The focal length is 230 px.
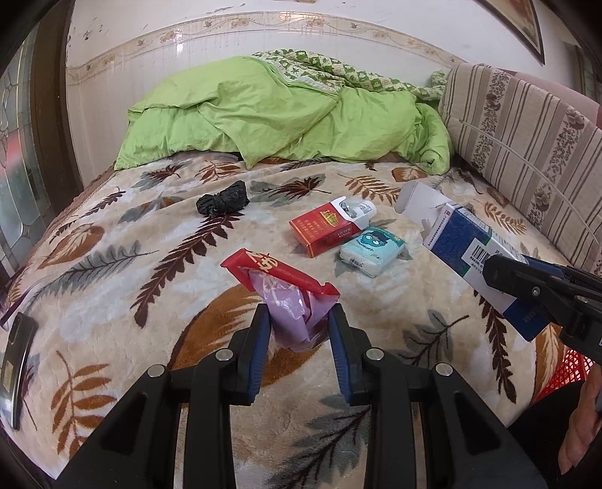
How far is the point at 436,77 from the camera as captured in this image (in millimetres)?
726

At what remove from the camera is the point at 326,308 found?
113 millimetres

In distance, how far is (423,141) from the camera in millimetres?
637

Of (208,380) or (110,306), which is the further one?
(110,306)

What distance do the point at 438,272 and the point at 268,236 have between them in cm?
22.3

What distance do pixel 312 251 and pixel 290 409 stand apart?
0.578ft

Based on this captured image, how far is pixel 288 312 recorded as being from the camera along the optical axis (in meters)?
0.108

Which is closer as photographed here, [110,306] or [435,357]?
[435,357]

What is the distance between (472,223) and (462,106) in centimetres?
72.8

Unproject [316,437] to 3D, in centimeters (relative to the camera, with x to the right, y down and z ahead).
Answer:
(1.1, 12.3, 11.5)

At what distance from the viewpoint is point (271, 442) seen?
0.365ft

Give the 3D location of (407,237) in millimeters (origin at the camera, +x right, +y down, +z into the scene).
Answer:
(159, -19, 315)

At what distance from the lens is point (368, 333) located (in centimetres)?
18.5

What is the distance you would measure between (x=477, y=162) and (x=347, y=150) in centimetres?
44.9

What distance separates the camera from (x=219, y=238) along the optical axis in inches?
11.40

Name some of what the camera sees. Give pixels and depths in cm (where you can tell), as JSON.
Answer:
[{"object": "leaf-patterned blanket", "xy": [151, 263], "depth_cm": 24.0}, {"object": "red cigarette pack", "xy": [326, 230], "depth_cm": 27.5}, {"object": "red wrapper", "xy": [278, 273], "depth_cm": 10.9}, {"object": "carton", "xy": [463, 241], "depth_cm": 11.4}, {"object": "knotted black bag", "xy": [224, 203], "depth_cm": 32.2}, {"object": "dark phone", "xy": [17, 361]}]

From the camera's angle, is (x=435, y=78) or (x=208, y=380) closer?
(x=208, y=380)

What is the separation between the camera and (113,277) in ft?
0.700
